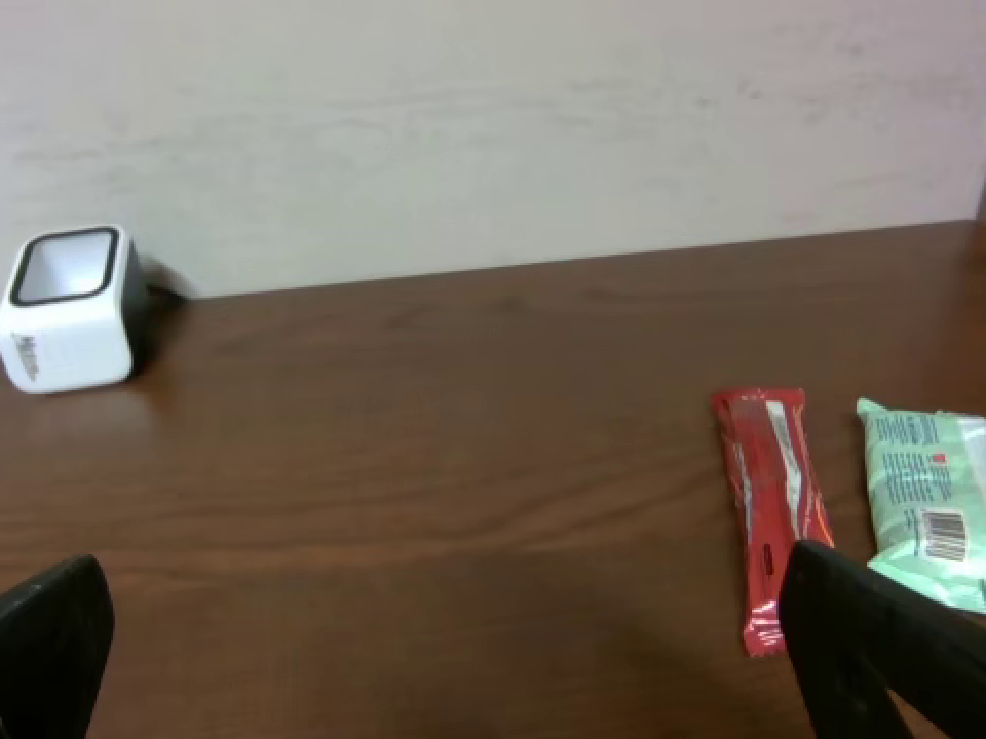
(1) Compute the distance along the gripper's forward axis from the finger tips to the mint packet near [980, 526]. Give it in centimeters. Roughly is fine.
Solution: 16 cm.
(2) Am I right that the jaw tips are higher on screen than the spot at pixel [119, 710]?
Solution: Yes.
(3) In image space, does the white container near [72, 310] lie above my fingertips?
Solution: Yes.
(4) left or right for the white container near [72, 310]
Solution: Left.
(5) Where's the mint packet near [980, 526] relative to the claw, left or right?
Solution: Right.
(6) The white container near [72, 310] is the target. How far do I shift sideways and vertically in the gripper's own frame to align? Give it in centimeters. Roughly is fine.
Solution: 25 cm to the left, then 8 cm down.
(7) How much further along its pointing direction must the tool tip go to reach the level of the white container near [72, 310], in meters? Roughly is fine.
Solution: 0.35 m.
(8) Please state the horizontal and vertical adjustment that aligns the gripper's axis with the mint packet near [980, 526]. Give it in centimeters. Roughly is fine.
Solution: 23 cm to the right, then 11 cm down.
